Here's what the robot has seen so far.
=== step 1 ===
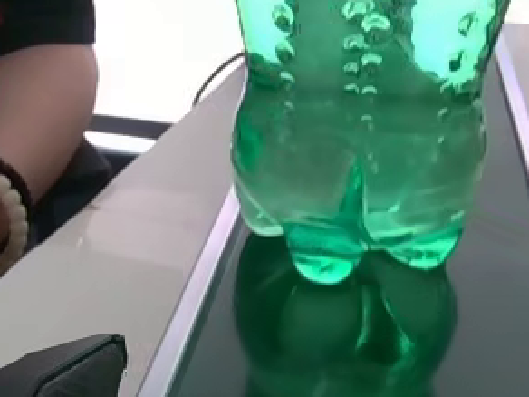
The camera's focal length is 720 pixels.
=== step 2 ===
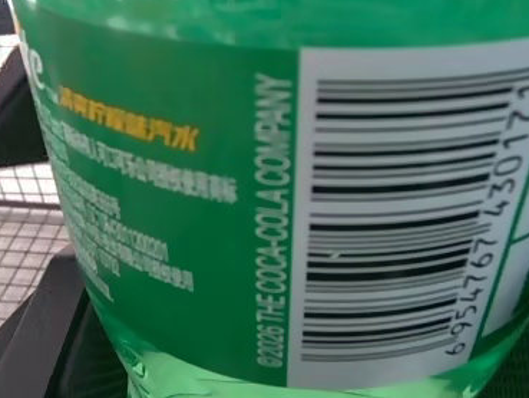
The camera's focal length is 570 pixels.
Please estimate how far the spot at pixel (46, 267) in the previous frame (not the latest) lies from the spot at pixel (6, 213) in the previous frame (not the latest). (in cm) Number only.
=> 13.8
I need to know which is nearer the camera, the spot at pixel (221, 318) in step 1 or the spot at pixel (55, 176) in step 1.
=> spot at pixel (221, 318) in step 1
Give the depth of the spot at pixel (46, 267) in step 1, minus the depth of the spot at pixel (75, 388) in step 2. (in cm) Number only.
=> 25.1
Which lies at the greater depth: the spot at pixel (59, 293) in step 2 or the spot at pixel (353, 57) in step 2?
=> spot at pixel (59, 293) in step 2
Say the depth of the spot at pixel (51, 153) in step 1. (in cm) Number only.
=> 49.9
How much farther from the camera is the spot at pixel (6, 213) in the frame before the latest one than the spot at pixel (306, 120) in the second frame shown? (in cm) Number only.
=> 38.8
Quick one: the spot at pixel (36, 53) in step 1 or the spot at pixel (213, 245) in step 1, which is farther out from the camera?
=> spot at pixel (36, 53) in step 1
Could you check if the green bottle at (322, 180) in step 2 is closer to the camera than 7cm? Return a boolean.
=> True
